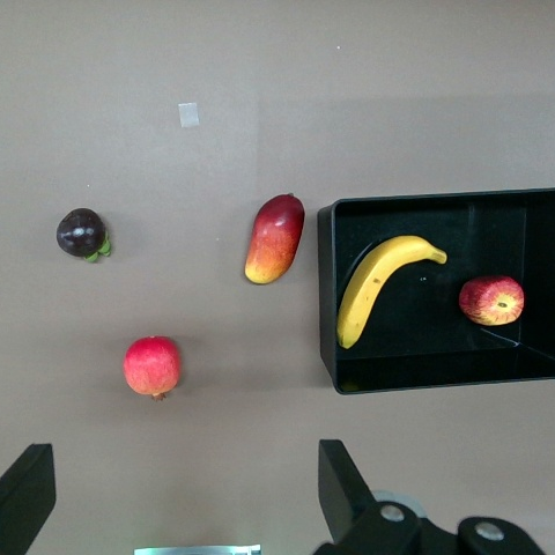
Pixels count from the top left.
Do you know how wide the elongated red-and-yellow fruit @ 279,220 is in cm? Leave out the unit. 6
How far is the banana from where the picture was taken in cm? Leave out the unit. 59
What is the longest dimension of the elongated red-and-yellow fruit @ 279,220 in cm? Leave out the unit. 12
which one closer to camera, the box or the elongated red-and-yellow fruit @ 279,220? elongated red-and-yellow fruit
